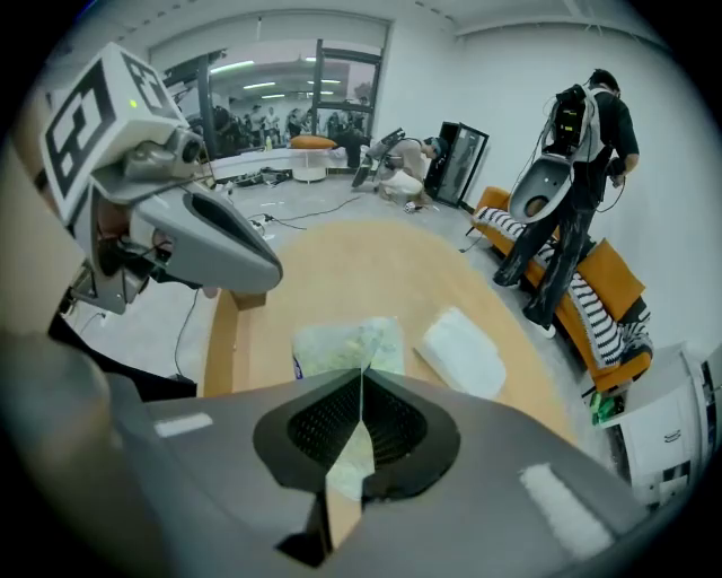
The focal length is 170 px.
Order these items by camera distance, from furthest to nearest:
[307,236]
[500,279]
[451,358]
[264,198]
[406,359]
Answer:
[264,198]
[500,279]
[307,236]
[406,359]
[451,358]

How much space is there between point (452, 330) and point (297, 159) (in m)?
2.86

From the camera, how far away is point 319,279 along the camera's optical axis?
1.047ft

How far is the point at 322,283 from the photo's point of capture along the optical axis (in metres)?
0.31

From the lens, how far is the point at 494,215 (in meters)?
1.12

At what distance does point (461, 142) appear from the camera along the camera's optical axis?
1484 millimetres

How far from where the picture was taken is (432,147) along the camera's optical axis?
1384mm

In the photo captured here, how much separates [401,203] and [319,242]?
1676 mm

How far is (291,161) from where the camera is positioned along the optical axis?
203.8 cm

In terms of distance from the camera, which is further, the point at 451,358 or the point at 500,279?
the point at 500,279

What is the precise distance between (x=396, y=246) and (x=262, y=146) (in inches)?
118.23

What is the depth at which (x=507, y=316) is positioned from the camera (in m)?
0.31

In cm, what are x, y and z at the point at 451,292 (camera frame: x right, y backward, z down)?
(18.2, -33.2, 1.3)

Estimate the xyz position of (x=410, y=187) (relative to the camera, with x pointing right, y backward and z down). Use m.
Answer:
(0.472, -1.585, -1.018)

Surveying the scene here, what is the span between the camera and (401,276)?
348 mm

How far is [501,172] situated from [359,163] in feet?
6.47

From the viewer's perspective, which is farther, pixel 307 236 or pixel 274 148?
pixel 274 148

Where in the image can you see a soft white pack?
(337, 343)
